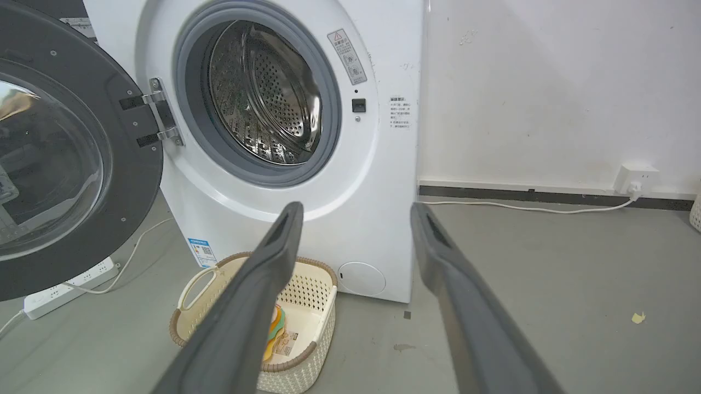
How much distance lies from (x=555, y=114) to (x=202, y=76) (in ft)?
3.19

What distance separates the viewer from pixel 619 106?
29.71 inches

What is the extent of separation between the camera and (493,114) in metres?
0.86

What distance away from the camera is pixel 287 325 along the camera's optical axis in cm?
62.9

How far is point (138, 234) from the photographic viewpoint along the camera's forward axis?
101.9 centimetres

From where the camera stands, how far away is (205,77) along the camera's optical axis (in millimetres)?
554

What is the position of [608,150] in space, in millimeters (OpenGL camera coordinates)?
(815, 137, -819)

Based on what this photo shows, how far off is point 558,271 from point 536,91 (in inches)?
20.64

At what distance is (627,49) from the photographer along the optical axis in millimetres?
684

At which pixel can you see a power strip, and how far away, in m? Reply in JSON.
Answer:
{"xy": [54, 297], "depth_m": 0.734}

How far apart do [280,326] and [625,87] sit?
111.9 cm

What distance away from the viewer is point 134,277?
0.83 m

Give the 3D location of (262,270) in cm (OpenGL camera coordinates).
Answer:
(-2.6, -2.3, -8.1)

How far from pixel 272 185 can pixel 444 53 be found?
65.0 centimetres

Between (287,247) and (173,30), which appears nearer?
(287,247)

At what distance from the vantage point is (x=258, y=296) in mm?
74

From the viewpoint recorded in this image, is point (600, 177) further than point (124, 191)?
Yes

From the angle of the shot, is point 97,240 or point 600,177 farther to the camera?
point 600,177
